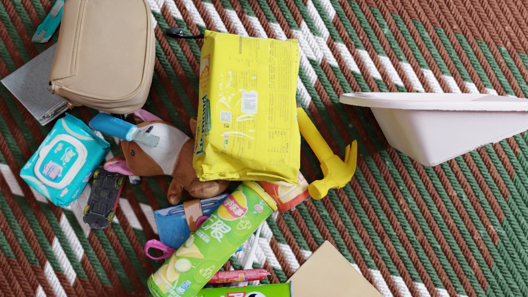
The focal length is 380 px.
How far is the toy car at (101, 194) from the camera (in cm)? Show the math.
Edge pixels: (111, 172), (93, 228)
Real size parallel to the image plane ≈ 10.0 cm
Apparent size = √((111 − 93)² + (228 − 172)²) = 59 px
Distance = focal length × real size / apparent size = 380 × 10.0 / 59 = 64.4 cm
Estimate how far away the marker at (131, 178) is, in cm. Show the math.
Edge pixels: (124, 114), (131, 185)
Real size parallel to the image plane ≈ 12.2 cm
Apparent size = √((131 − 124)² + (185 − 114)²) = 71 px
Distance = focal length × real size / apparent size = 380 × 12.2 / 71 = 65.3 cm
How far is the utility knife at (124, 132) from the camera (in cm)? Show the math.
Edge pixels: (91, 119), (158, 143)
Real size parallel to the image plane ≈ 10.9 cm
Apparent size = √((158 − 91)² + (143 − 119)²) = 71 px
Distance = focal length × real size / apparent size = 380 × 10.9 / 71 = 58.3 cm
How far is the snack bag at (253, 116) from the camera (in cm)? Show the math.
Edge pixels: (246, 36), (246, 180)
Real size parallel to the image plane ≈ 21.6 cm
Apparent size = 180 − 36 = 144 px
Distance = focal length × real size / apparent size = 380 × 21.6 / 144 = 57.0 cm
